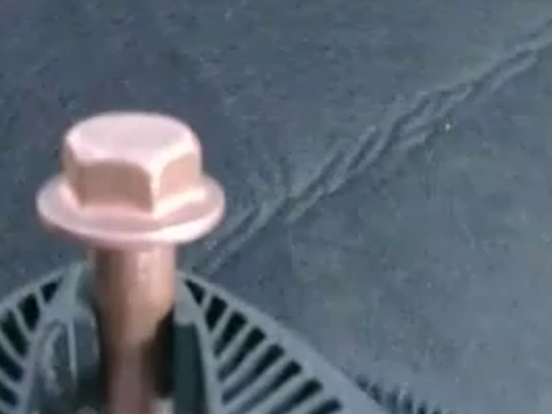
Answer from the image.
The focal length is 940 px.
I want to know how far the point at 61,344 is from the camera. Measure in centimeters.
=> 11.2
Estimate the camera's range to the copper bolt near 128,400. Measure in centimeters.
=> 12.6
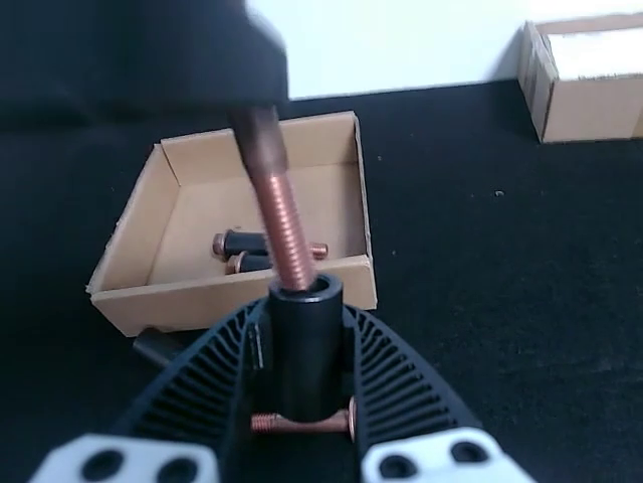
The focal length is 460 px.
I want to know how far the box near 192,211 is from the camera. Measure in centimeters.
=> 36.1
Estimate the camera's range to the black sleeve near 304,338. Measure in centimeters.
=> 11.7
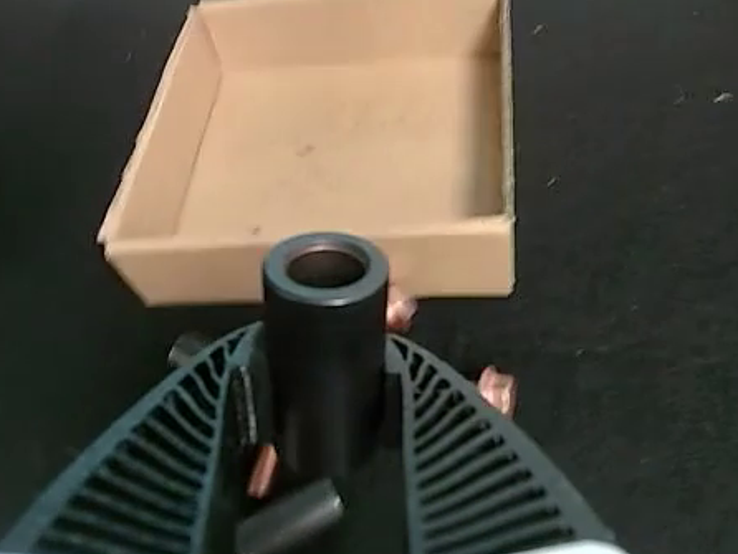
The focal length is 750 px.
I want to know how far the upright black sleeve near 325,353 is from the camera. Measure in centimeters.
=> 11.7
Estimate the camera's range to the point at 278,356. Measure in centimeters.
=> 12.1
